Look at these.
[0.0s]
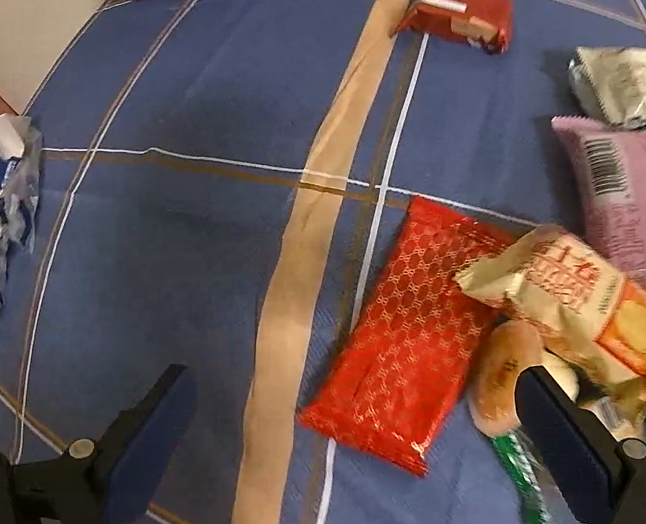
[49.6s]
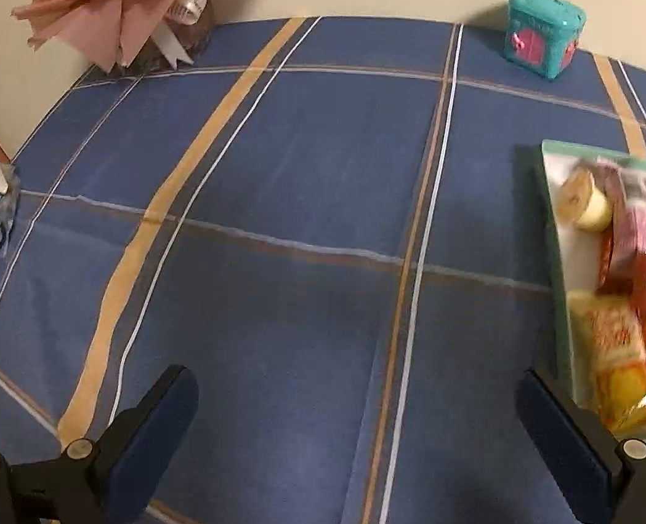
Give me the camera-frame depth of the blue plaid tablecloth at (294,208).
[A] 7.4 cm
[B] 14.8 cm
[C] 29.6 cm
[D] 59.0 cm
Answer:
[C] 29.6 cm
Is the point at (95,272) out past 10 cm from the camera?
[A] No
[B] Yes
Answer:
[B] Yes
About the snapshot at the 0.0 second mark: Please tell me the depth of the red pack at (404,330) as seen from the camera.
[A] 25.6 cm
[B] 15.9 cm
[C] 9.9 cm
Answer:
[B] 15.9 cm
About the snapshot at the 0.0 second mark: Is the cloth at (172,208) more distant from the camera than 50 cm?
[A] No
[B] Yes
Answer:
[A] No
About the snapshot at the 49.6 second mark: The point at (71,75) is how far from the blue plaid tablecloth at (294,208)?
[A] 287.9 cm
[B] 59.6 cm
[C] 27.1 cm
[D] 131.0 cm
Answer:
[B] 59.6 cm
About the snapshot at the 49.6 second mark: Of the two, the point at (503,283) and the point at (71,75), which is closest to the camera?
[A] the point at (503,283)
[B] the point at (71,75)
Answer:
[A] the point at (503,283)
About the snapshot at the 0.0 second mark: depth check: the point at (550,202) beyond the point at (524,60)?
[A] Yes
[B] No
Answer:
[B] No
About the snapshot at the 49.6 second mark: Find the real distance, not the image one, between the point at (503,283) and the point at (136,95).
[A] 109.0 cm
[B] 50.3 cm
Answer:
[B] 50.3 cm
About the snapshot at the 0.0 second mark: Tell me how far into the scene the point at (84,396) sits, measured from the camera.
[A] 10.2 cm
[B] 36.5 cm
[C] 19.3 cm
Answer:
[C] 19.3 cm
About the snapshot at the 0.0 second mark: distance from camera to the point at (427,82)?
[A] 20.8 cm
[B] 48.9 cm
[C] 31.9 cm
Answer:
[A] 20.8 cm
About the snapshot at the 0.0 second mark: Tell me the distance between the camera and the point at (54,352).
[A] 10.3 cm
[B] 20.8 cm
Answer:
[B] 20.8 cm
